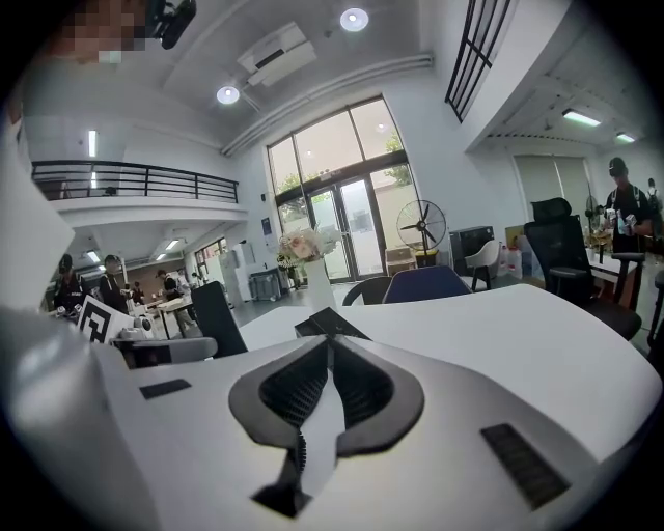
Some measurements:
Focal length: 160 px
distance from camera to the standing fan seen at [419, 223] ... 2.143 m
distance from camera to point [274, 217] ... 4.112 m
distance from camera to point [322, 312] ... 0.416 m
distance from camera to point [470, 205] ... 2.368 m
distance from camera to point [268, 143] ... 4.001 m
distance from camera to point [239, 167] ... 4.282 m
